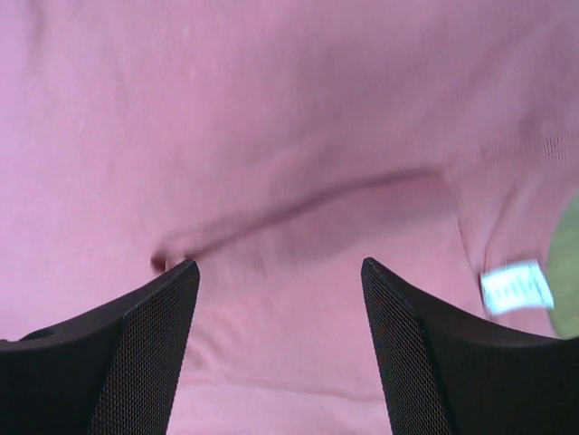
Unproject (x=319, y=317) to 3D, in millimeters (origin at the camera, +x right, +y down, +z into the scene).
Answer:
(18, 64, 231)

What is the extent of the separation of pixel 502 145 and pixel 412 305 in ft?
0.39

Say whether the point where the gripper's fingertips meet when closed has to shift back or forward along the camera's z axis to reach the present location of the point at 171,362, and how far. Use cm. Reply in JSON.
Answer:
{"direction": "back", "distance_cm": 3.2}

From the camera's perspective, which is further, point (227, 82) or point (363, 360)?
point (363, 360)

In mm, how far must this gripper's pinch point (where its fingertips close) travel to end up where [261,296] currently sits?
88

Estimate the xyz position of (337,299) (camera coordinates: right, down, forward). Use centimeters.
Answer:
(2.9, 5.0, 22.3)

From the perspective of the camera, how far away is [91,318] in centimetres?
8.8

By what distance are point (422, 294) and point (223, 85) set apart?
13.4 cm

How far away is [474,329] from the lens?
7.5 cm

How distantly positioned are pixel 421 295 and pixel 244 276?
14.1cm

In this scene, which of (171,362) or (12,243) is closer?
(171,362)

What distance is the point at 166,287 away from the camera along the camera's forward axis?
0.375 feet

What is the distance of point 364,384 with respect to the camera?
253mm

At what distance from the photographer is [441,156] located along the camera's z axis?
0.576ft

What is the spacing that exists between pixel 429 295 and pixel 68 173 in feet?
0.68

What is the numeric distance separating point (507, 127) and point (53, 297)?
307mm

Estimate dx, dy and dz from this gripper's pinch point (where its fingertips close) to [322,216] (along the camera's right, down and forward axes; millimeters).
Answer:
(23, -21, 50)

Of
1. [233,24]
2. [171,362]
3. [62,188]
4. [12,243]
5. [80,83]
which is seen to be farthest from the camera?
[12,243]

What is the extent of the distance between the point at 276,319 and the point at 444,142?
0.15 metres

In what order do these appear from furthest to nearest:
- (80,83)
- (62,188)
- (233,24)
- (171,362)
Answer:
(62,188) → (80,83) → (233,24) → (171,362)

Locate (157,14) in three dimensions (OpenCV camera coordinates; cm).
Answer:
(-6.3, -9.5, 16.4)

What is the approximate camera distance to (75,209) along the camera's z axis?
0.720 feet

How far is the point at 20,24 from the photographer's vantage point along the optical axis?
17.4 cm

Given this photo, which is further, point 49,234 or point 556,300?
point 49,234

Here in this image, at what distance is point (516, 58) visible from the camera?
0.499 ft

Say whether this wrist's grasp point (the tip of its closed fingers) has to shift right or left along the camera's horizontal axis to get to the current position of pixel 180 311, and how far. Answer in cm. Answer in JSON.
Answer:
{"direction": "left", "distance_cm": 3.4}

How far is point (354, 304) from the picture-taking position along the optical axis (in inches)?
8.78
